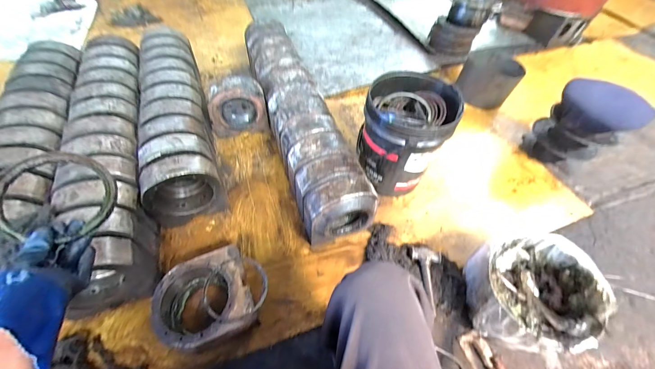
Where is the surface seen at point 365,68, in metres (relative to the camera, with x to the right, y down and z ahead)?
(0.225, -0.692, 1.656)

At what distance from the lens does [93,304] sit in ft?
2.64

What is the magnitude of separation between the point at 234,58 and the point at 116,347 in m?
1.54

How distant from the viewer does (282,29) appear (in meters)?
1.50

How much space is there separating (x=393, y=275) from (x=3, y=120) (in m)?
1.25

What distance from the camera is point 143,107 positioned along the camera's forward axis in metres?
1.05

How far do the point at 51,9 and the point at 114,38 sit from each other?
1186 mm

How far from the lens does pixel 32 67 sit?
1077mm

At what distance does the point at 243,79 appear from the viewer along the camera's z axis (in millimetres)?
1136

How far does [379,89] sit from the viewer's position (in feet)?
3.15

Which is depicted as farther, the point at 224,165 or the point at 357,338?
the point at 224,165

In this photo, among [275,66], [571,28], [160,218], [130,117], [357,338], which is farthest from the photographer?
[571,28]

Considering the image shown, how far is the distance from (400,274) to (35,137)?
1153mm

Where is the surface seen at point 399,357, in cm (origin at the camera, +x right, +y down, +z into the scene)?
(9.2, 21.9, 35.1)

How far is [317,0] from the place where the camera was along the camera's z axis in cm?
236.5

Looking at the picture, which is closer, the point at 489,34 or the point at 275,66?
the point at 275,66

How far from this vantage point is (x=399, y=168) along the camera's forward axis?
0.96 metres

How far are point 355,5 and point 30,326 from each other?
8.735ft

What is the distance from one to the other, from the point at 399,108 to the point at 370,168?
0.772ft

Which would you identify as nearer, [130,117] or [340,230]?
[340,230]

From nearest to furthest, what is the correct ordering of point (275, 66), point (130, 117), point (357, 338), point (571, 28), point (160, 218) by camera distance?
point (357, 338) < point (160, 218) < point (130, 117) < point (275, 66) < point (571, 28)

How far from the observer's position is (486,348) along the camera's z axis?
0.81 metres

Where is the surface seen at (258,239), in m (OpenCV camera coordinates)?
(-0.243, 0.193, 0.973)
